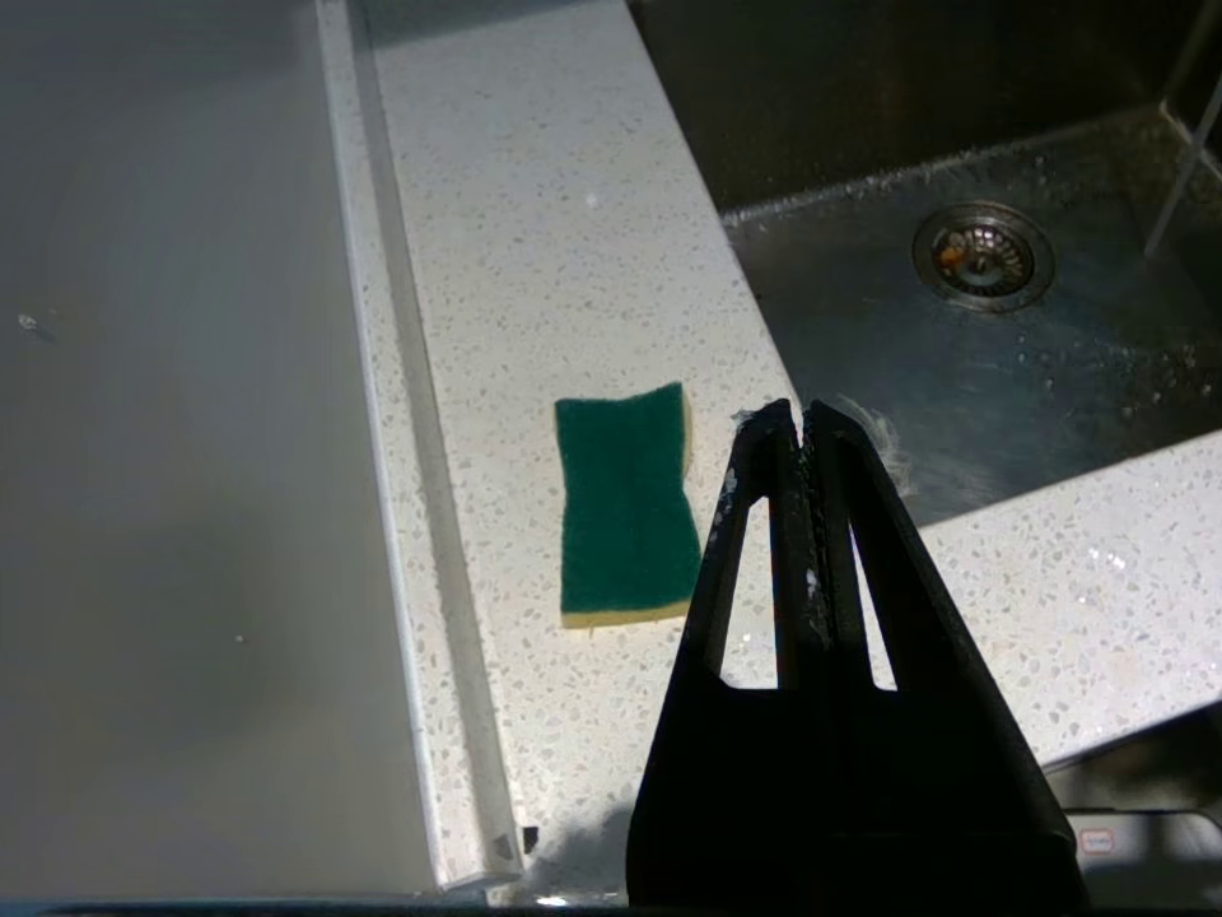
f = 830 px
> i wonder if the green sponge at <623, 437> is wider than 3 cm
yes
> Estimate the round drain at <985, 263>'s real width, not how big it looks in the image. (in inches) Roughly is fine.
5 in
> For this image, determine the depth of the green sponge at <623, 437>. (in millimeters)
356 mm
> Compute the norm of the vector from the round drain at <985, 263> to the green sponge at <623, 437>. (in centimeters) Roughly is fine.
46 cm
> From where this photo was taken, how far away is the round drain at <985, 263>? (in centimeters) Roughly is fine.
70 cm
